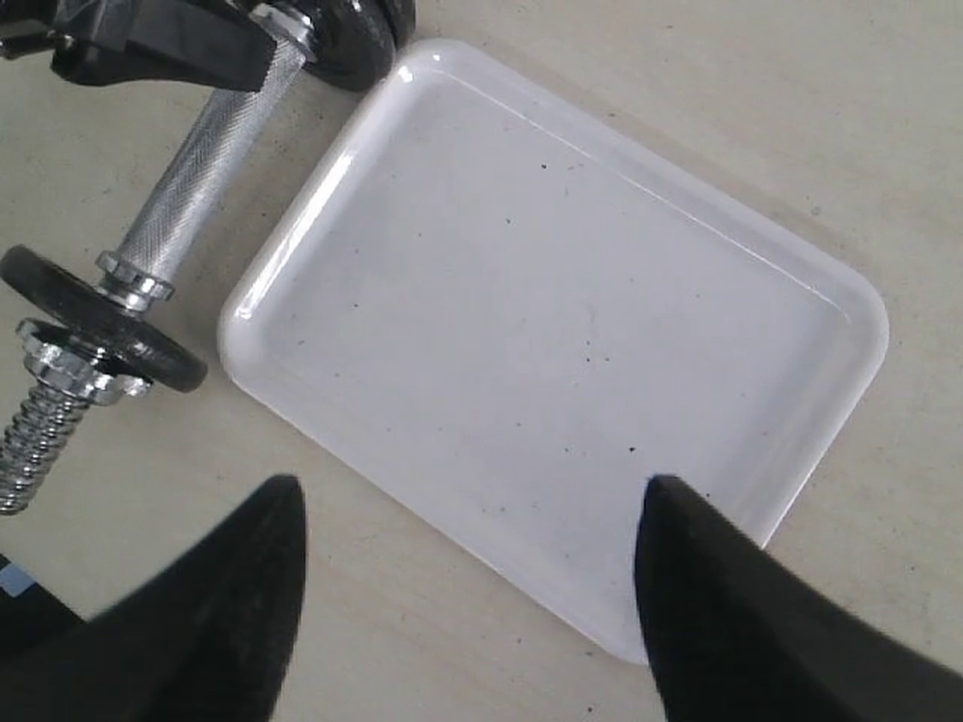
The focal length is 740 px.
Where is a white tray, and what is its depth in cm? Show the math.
Pixel: (557, 330)
Edges: (313, 175), (792, 503)
Size in pixels = sqrt((792 - 313)^2 + (503 - 175)^2) = 581 px
Real size: about 27.0 cm
Depth = focal length * real size / size in pixels = 740 * 27.0 / 581 = 34.4 cm
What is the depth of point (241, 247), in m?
0.371
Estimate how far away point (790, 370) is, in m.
0.333
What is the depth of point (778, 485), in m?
0.328
